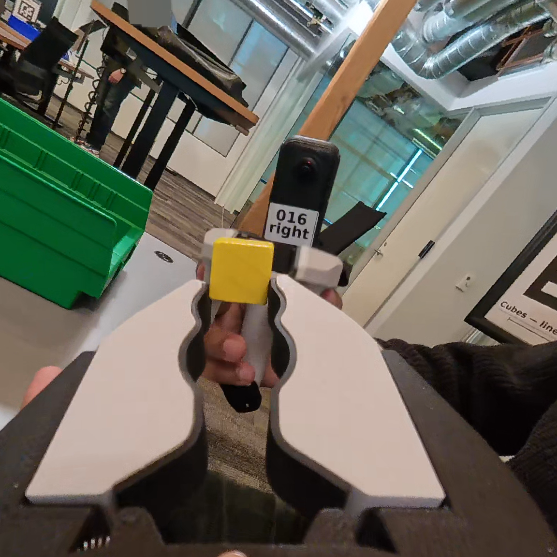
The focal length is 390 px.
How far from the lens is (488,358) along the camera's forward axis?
40.0 cm

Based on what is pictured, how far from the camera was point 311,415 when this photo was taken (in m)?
0.075

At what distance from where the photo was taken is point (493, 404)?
0.374 metres

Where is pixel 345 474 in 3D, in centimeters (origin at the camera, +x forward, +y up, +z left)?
(6.5, -3.3, -1.1)

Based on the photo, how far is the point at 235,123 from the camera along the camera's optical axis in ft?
6.031

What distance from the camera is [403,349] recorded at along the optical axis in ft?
1.382

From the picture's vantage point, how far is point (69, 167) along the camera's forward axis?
479mm

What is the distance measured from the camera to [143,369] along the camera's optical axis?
0.276 ft

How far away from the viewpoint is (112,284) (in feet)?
1.457

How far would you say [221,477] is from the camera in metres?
0.344

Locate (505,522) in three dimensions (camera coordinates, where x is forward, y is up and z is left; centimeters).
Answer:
(6.0, -3.7, -3.4)

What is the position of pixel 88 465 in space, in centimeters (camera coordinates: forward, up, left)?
(6.2, -3.3, 3.3)
